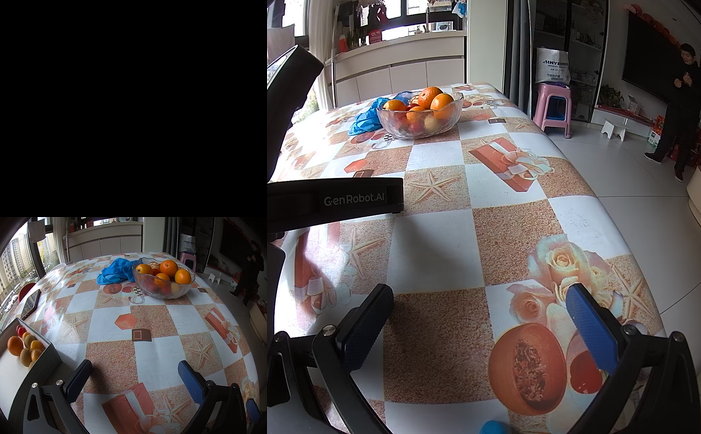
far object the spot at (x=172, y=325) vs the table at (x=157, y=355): spot at (x=172, y=325)
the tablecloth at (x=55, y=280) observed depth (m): 0.295
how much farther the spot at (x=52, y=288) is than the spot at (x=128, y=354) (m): 0.129
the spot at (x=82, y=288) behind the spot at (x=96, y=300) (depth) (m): 0.034
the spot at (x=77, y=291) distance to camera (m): 0.214
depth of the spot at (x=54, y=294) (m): 0.223
